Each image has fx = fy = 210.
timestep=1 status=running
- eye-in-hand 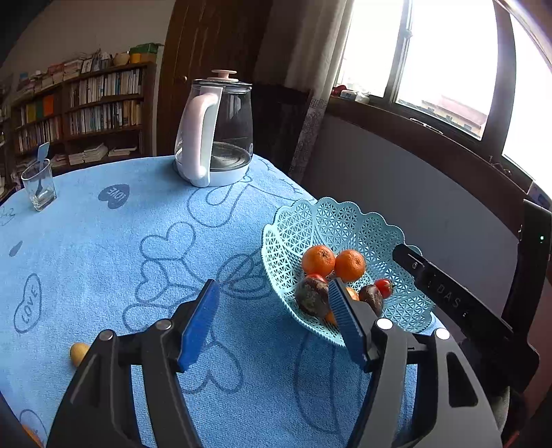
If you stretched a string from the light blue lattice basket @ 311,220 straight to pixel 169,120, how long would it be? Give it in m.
1.809 m.
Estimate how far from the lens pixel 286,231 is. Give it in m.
0.257 m.
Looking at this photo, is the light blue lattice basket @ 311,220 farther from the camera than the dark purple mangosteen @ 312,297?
Yep.
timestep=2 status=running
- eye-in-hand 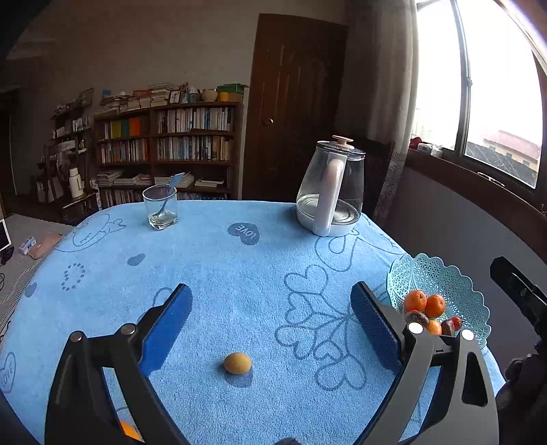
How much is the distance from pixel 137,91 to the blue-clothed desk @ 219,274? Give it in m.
2.046 m.
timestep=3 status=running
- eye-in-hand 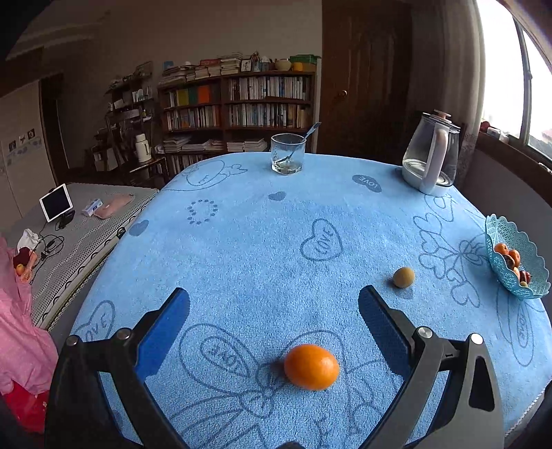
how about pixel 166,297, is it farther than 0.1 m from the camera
Yep.
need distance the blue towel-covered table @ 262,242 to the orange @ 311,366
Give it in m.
0.171 m.
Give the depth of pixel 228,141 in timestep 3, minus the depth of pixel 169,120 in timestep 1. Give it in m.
0.416 m.
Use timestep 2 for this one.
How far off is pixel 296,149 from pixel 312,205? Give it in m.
1.553 m.
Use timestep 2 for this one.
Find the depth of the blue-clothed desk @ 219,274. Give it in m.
0.305 m.
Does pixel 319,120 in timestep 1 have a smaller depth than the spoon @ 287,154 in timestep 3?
Nope.
